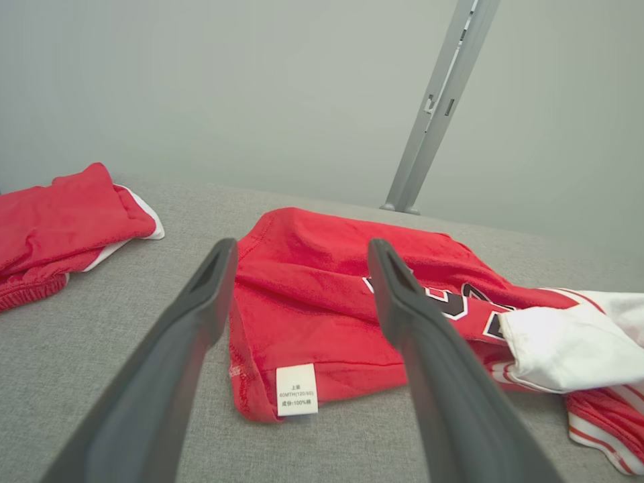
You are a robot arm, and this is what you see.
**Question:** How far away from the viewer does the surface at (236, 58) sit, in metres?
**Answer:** Somewhere near 0.625 metres.

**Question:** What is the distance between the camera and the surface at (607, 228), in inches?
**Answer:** It's 36.4 inches away.

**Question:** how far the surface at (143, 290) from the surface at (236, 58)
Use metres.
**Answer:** Roughly 0.540 metres.

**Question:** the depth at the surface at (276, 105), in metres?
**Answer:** Roughly 0.682 metres.

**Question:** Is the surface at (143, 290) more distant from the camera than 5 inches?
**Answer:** yes

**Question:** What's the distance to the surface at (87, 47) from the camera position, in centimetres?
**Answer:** 58.1 centimetres or so.

